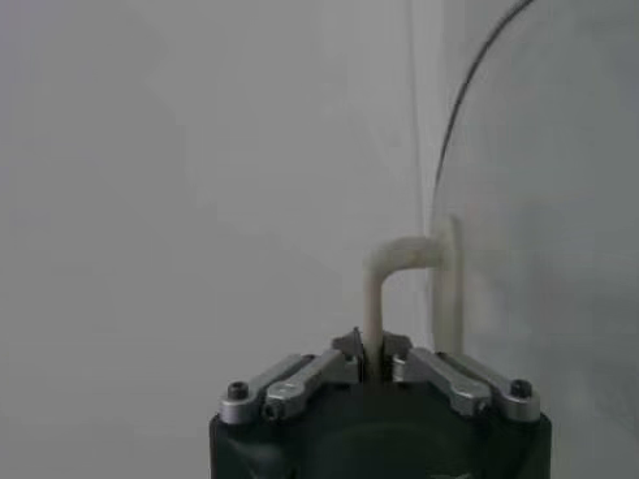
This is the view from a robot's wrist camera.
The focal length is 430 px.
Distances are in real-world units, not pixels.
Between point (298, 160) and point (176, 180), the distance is 149mm.
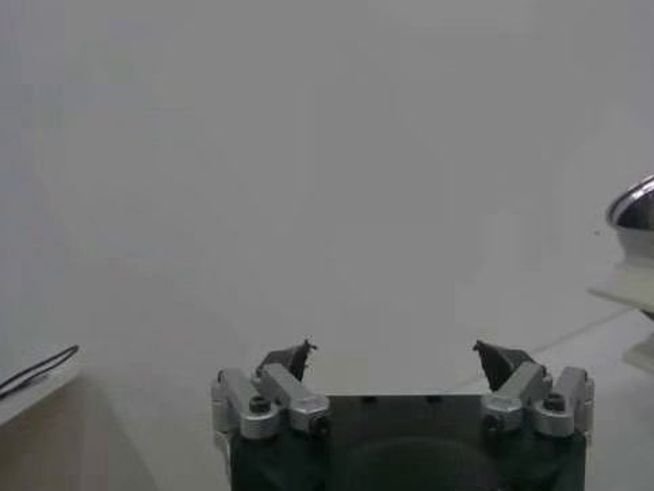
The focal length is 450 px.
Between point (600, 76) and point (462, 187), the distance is 240mm.
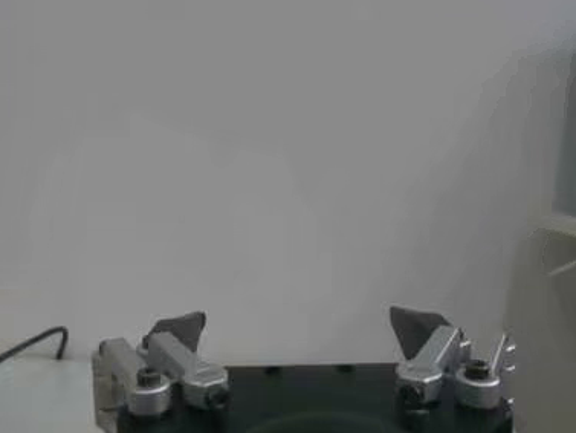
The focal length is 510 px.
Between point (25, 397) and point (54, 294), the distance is 146mm.
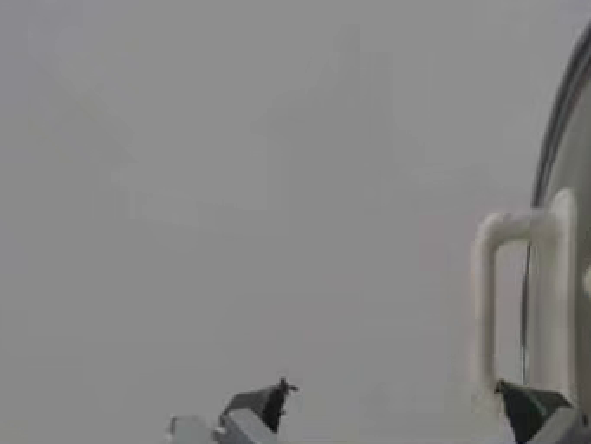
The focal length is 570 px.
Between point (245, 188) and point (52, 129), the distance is 207mm.
